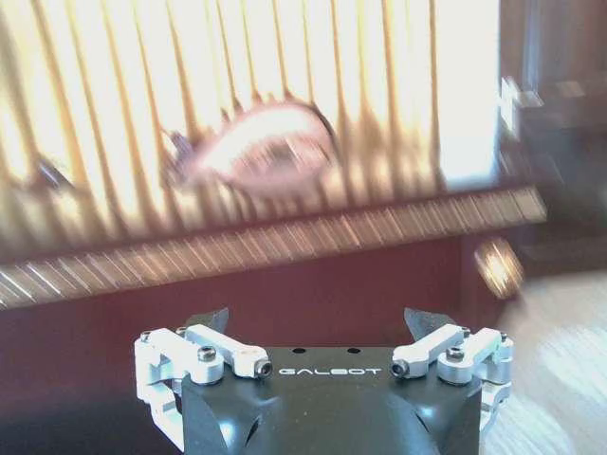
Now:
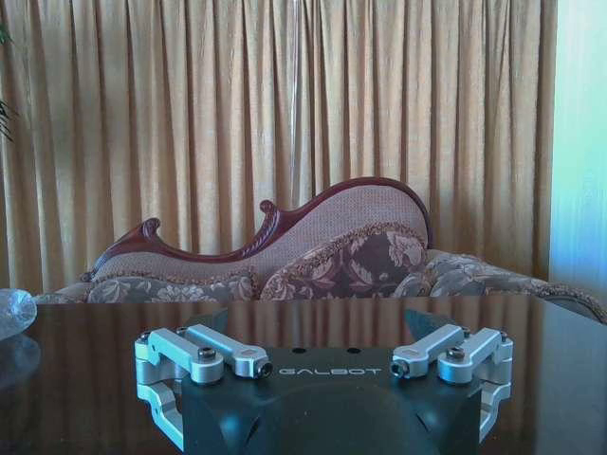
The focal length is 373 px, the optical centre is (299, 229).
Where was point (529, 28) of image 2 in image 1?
out of view
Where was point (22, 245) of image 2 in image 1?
out of view
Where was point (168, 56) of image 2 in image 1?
out of view
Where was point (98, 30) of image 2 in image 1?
out of view
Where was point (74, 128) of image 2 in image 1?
out of view
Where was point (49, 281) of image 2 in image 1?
out of view
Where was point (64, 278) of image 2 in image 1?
out of view
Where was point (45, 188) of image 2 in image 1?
out of view
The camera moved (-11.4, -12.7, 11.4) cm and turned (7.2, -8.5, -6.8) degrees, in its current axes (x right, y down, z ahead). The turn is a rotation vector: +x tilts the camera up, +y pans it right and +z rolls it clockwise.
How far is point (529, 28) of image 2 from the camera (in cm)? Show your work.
In image 1: out of view, so can't triangulate
Depth ≈ 235.4 cm
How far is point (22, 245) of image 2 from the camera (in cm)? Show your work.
In image 1: out of view, so can't triangulate
Depth ≈ 228.2 cm
